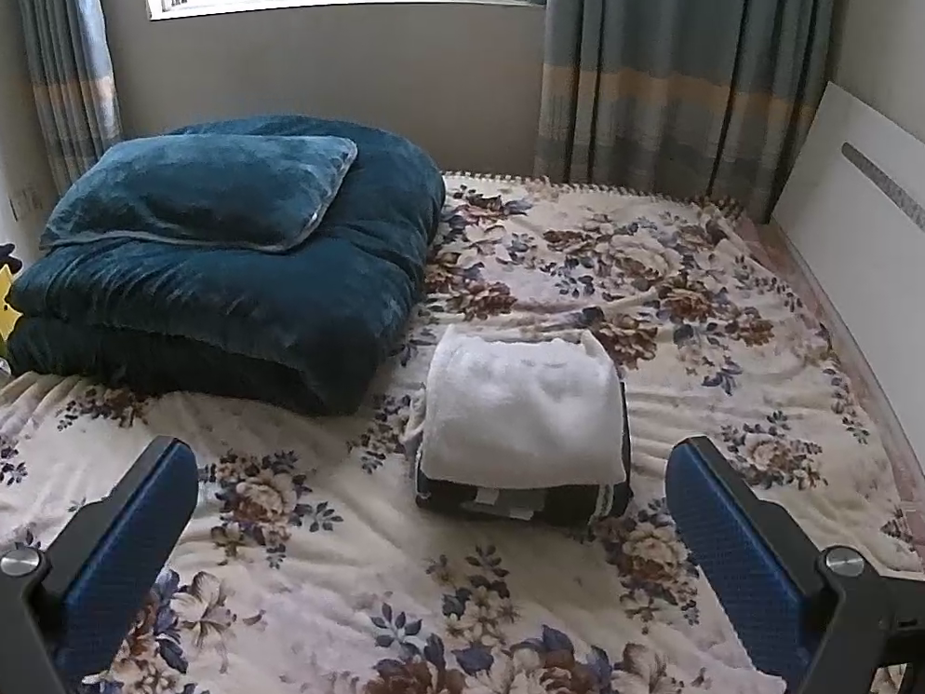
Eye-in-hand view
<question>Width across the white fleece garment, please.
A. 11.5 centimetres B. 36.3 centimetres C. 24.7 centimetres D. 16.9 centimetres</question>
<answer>C</answer>
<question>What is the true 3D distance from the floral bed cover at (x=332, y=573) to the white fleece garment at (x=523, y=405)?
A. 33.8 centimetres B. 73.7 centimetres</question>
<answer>A</answer>
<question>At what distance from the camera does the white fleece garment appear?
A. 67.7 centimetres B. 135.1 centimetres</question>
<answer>A</answer>
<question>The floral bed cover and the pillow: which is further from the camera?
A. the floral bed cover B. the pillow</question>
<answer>B</answer>
